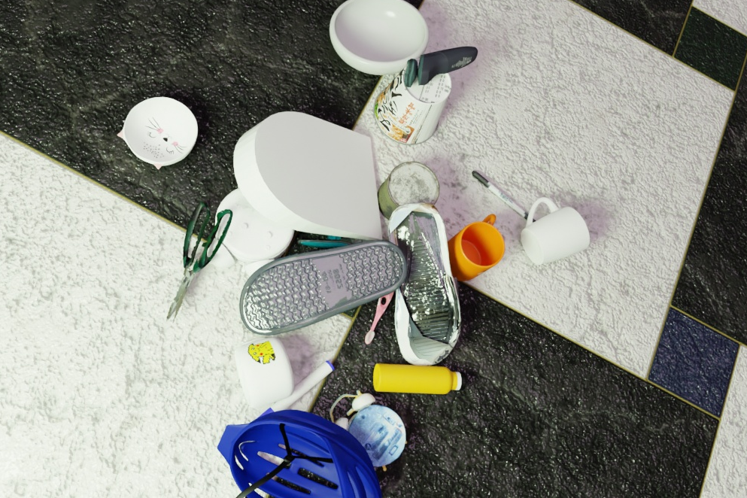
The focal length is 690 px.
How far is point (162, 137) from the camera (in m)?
1.10
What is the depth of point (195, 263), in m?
1.07
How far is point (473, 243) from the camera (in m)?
1.11
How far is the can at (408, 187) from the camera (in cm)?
116.5
